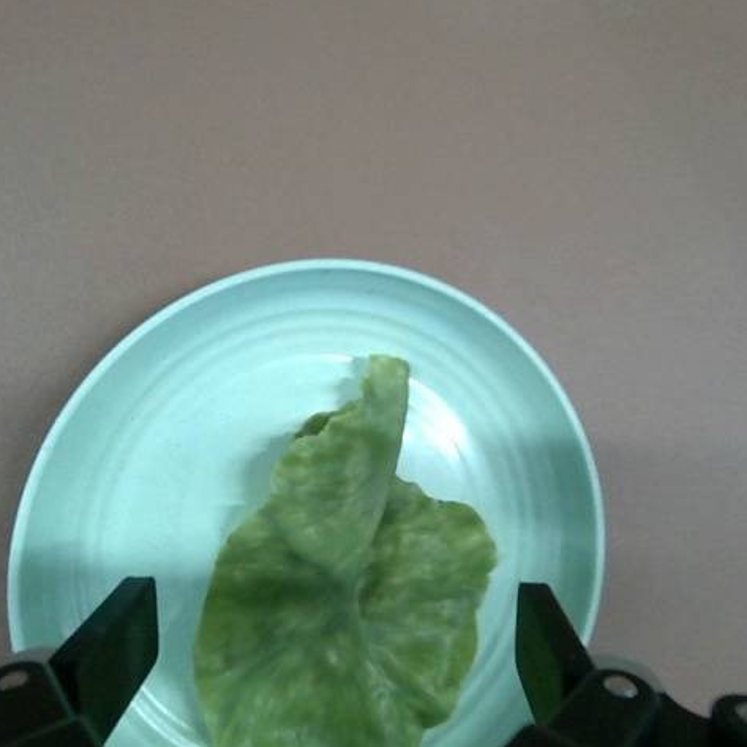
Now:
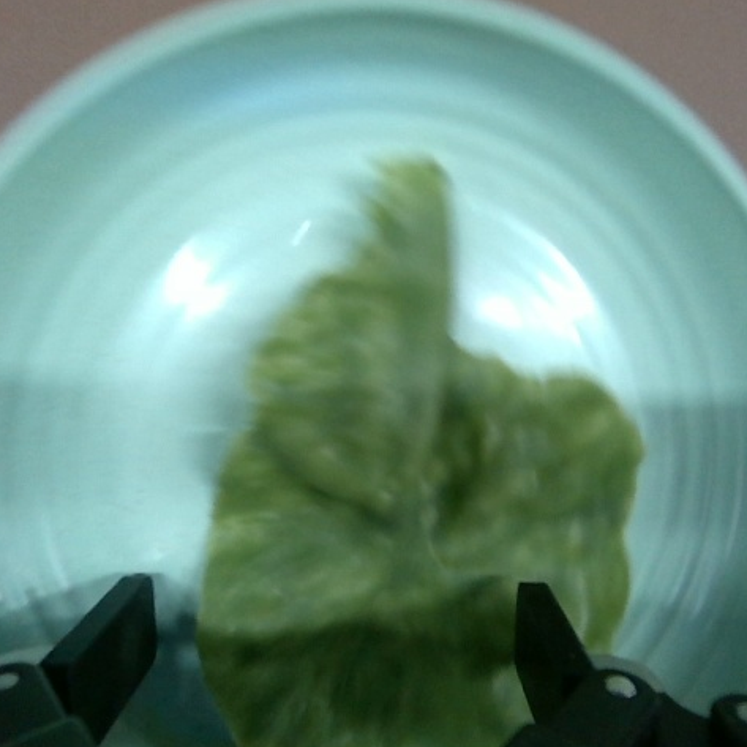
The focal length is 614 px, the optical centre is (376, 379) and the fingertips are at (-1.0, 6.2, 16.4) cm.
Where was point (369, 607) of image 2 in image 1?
[311, 640]
